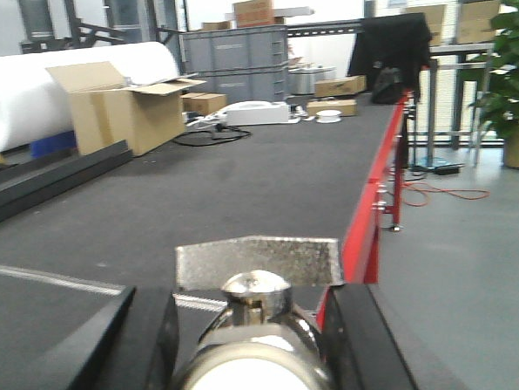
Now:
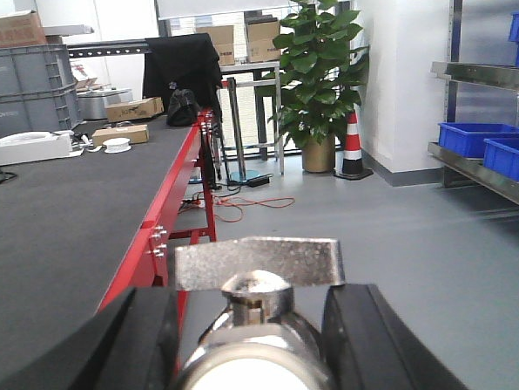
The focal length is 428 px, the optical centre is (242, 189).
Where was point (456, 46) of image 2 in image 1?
out of view
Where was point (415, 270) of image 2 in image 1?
[488, 271]
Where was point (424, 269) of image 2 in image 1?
[498, 270]
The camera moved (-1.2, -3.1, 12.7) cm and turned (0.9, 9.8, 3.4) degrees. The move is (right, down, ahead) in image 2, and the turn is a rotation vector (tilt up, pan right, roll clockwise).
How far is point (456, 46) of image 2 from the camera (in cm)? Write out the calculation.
Same point in image 1: out of view, so can't triangulate
Depth by eye ~ 262.8 cm
